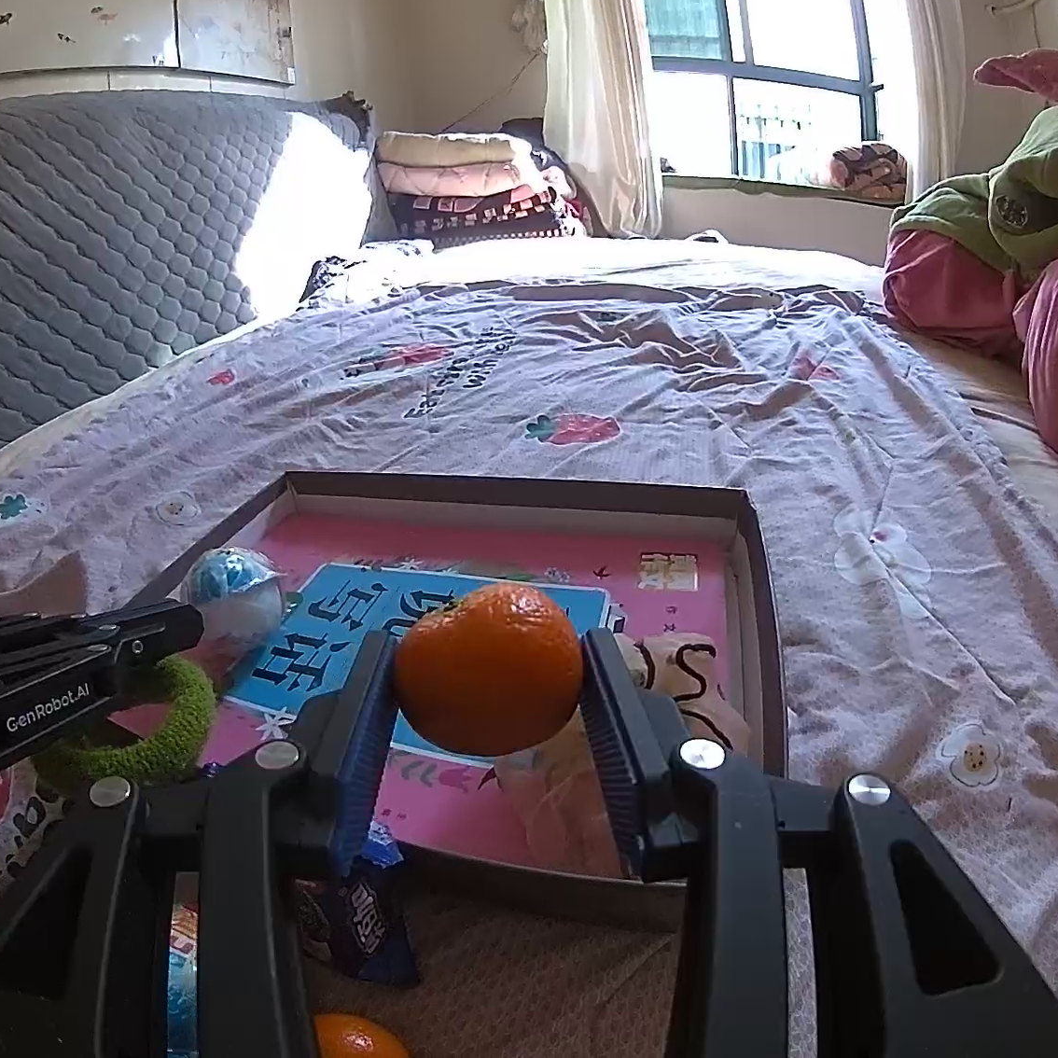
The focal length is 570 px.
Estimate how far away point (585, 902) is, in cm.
13.1
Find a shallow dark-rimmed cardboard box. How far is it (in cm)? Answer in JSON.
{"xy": [767, 619], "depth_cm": 21.2}
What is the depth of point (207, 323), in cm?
99.7
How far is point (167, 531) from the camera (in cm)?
37.4
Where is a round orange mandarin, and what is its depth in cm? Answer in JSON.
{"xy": [487, 667], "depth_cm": 10.0}
